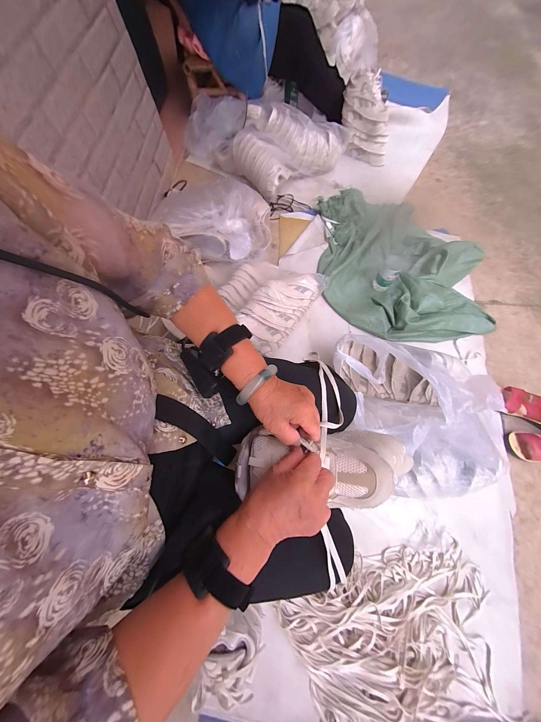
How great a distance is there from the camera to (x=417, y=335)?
2.783ft

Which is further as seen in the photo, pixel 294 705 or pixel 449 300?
pixel 449 300

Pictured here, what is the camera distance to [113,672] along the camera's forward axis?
0.169 m

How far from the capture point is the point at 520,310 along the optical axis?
0.906 metres

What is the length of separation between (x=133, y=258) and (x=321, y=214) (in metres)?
1.005

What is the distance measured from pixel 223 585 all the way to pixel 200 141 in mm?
1583

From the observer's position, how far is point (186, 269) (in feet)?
0.862

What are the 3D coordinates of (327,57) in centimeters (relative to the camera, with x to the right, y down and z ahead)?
(24.9, -133.9, 103.7)

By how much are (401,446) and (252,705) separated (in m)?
0.764

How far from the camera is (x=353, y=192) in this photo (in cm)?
97.0

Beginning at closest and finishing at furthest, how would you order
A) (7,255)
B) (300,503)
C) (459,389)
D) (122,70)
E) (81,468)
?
(7,255), (81,468), (300,503), (459,389), (122,70)

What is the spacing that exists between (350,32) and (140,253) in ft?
5.892

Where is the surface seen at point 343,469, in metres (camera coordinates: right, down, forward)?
(0.097, 0.145, 0.314)

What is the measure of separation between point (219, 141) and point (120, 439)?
140.4 cm

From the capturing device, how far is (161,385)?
0.950 feet

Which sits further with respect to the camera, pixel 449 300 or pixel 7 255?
pixel 449 300

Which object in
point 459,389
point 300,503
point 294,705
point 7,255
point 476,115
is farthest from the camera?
point 476,115

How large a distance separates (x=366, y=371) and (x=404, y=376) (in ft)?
0.394

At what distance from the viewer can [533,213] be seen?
42.78 inches

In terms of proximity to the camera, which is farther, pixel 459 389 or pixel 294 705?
pixel 294 705

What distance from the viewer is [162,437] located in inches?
10.25

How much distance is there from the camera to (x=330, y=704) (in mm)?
547

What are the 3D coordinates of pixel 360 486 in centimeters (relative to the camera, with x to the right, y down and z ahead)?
(11.7, 16.2, 30.4)
